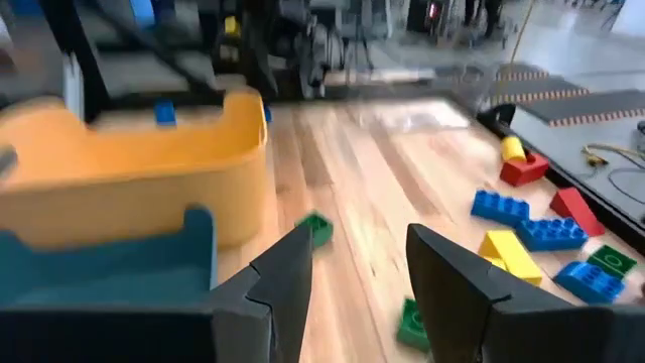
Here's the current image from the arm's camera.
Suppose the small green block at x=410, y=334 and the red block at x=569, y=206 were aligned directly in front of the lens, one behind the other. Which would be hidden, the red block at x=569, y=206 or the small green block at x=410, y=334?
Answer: The red block
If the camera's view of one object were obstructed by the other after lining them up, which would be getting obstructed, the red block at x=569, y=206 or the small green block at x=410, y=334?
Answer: The red block
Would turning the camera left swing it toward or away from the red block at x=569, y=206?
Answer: Away from
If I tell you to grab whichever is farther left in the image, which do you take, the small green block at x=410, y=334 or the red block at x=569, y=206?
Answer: The small green block
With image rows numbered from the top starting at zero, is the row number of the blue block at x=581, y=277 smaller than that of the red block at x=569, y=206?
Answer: No
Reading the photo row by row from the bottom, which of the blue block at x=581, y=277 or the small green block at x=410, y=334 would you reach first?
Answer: The small green block
